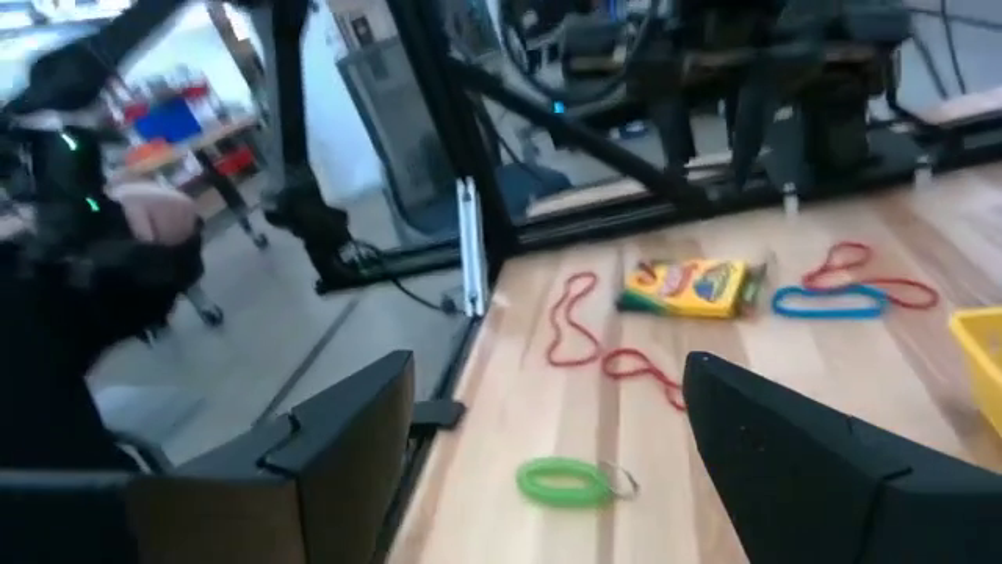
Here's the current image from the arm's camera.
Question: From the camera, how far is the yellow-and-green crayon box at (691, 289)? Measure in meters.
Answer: 0.425 meters

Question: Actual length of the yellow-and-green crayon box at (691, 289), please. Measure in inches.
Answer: 4.0 inches

